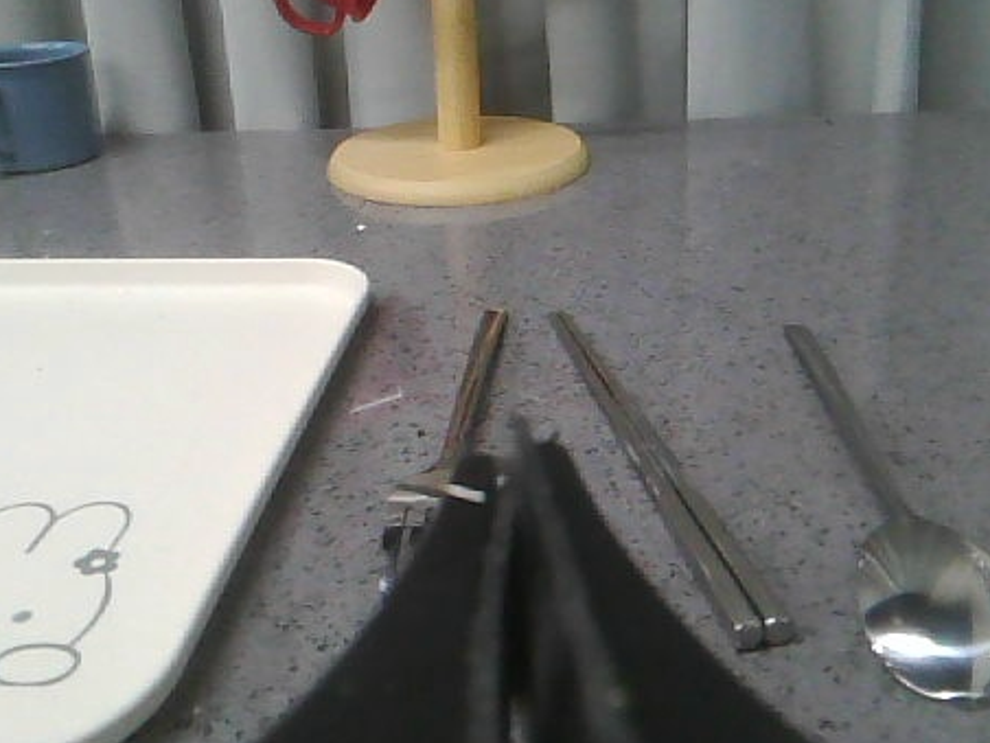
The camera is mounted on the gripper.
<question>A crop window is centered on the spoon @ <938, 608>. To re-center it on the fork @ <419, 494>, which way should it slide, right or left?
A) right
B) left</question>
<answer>B</answer>
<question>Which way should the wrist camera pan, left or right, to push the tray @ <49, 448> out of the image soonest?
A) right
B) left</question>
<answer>A</answer>
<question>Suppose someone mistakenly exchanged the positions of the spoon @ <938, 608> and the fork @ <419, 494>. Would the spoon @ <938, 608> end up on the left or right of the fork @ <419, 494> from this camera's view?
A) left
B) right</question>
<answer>A</answer>
